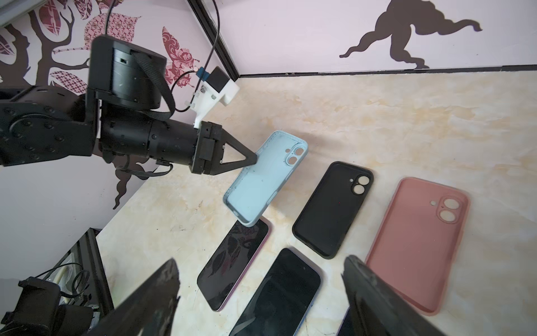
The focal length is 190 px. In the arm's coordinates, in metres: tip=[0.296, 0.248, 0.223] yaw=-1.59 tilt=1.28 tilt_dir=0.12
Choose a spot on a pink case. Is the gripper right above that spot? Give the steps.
Pink case: pixel (411, 257)
Where the gripper would land: (328, 320)
Offset right in the image ≈ 0.113 m
Offset up in the image ≈ 0.051 m
Image right, in the arm's axes = (cos(yaw), sin(yaw)) = (cos(-1.59), sin(-1.59)) = (-0.019, -1.000)
Image up, in the arm's axes = (-sin(yaw), cos(yaw)) = (1.000, -0.019)
Move = offset right × image right + offset up × image up = 0.113 × (-0.019, -1.000) + 0.051 × (1.000, -0.019) = (0.049, -0.114) m
New position = tip + move = (0.296, 0.248) + (0.049, -0.114) = (0.345, 0.134) m
Distance to move = √(0.049² + (-0.114)²) = 0.124 m
Lined up (within 0.02 m)? 0.124 ≥ 0.02, so no
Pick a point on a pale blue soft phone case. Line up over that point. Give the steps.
Pale blue soft phone case: pixel (260, 181)
Where the gripper would land: (328, 320)
Offset right in the image ≈ -0.051 m
Offset up in the image ≈ 0.154 m
Image right, in the arm's axes = (cos(yaw), sin(yaw)) = (cos(-1.59), sin(-1.59)) = (-0.019, -1.000)
Image up, in the arm's axes = (-sin(yaw), cos(yaw)) = (1.000, -0.019)
Move = offset right × image right + offset up × image up = -0.051 × (-0.019, -1.000) + 0.154 × (1.000, -0.019) = (0.155, 0.048) m
New position = tip + move = (0.296, 0.248) + (0.155, 0.048) = (0.451, 0.296) m
Distance to move = √(0.155² + 0.048²) = 0.162 m
Lined up before the move (within 0.02 m)? 0.162 ≥ 0.02, so no
